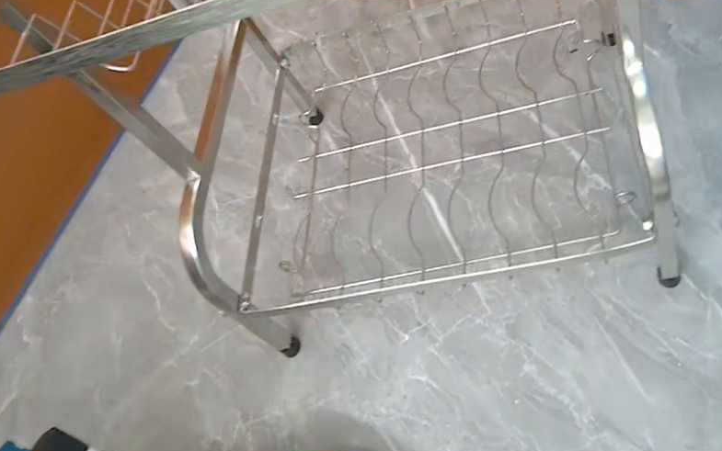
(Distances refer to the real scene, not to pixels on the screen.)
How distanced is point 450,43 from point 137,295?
39.0 cm

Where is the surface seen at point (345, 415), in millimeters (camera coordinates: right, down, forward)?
(-7, 133, 508)

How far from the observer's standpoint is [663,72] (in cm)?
51.1

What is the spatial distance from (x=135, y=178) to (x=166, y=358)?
0.223 m

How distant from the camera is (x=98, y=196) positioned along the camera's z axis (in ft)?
2.451

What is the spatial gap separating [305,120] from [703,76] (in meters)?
0.394

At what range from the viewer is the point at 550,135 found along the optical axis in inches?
20.97

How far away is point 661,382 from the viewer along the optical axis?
415mm

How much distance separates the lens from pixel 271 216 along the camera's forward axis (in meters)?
0.628

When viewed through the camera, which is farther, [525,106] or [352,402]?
[525,106]

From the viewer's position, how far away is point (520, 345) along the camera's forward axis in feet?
1.535

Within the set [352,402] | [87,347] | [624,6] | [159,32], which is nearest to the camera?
[159,32]

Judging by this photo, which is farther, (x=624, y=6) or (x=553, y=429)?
(x=553, y=429)

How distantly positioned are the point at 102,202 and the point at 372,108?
324 millimetres

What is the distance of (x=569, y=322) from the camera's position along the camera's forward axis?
458 mm

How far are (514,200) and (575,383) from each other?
0.490 feet

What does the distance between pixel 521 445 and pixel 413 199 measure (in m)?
0.215

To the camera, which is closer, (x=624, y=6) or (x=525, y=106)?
(x=624, y=6)

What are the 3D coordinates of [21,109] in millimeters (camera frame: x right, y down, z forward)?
(-371, -128, 740)

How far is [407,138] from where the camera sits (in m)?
0.600

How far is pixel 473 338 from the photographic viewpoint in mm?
487

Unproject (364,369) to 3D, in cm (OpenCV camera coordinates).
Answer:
(0.7, 10.3, 51.6)

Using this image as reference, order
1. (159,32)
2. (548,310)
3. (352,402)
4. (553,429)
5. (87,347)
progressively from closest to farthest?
(159,32), (553,429), (548,310), (352,402), (87,347)
